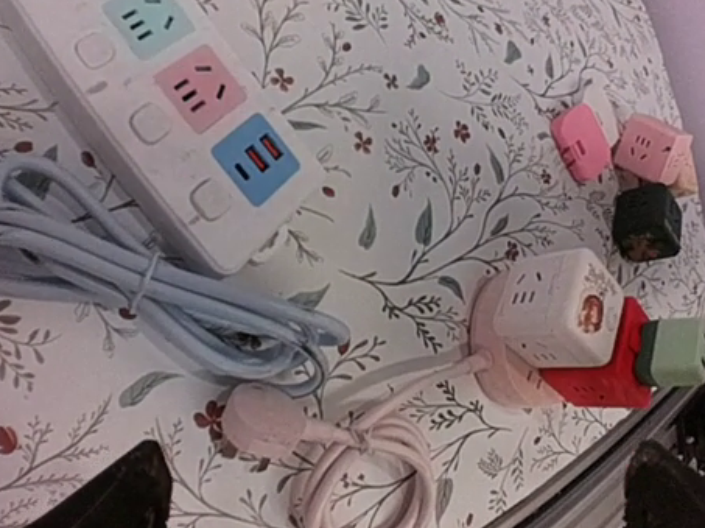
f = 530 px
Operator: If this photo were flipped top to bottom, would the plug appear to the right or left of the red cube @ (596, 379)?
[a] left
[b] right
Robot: a
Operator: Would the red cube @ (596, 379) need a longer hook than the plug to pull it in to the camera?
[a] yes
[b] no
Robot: a
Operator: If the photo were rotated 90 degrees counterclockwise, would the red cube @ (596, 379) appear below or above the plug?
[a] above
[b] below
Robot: a
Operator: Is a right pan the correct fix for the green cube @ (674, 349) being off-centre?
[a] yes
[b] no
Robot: a
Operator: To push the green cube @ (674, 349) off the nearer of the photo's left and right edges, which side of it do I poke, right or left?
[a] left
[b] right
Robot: a
